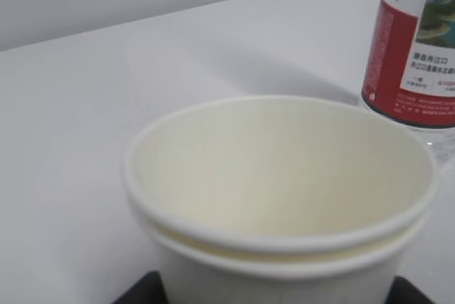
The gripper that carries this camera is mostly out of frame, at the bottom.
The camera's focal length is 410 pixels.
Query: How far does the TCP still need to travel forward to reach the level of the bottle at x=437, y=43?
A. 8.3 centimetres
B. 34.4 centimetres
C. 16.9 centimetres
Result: A
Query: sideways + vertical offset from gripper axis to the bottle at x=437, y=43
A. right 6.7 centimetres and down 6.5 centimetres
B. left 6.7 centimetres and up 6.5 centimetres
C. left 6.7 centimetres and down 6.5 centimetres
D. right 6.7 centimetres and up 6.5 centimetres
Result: D
